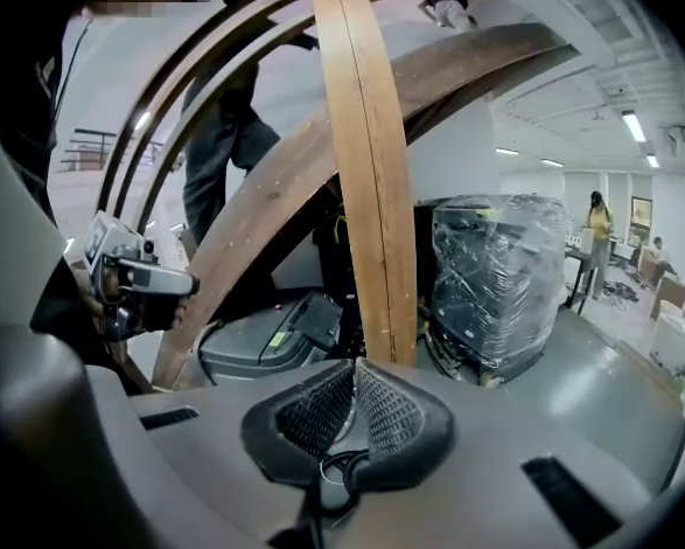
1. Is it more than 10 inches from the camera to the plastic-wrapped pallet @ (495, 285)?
yes
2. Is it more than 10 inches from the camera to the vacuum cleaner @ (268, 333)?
yes
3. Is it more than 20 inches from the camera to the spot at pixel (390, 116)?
no
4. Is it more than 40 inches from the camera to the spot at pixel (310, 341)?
no
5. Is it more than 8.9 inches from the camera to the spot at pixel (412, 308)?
yes
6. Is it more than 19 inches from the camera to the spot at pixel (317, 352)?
yes
